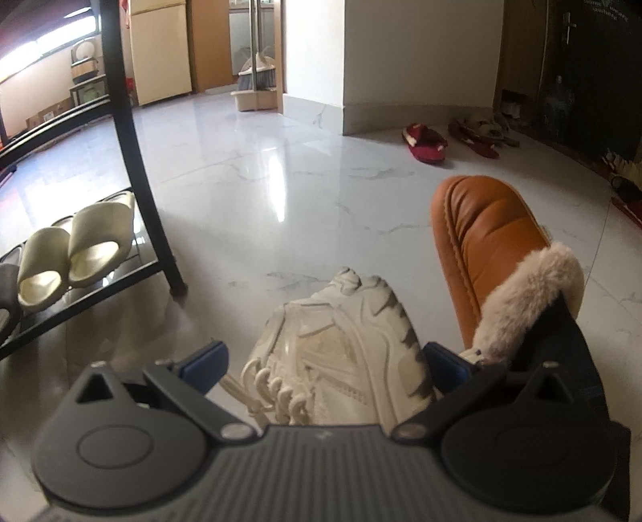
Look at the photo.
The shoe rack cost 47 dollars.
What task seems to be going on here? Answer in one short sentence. The gripper seems to be picking up or placing a shoe, perhaps to tidy the footwear.
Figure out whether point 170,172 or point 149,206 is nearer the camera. Point 149,206
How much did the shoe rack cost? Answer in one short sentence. The shoe rack cost 47 dollars.
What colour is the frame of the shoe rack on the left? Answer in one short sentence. The frame of the shoe rack is black.
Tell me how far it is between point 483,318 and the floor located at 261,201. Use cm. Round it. ~44 centimeters
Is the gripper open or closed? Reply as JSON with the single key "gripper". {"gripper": "open"}
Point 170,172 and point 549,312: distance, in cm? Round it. ~83 centimeters
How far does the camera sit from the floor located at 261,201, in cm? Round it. ~54 centimeters
